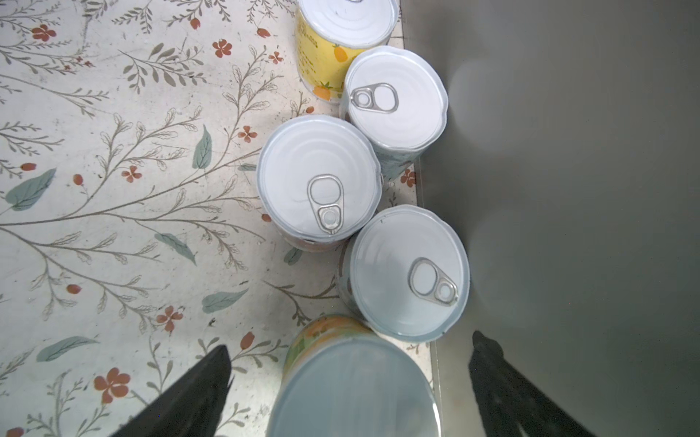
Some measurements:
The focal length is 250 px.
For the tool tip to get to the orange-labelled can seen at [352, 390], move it 2mm to the right, 20mm down and 2mm forward.
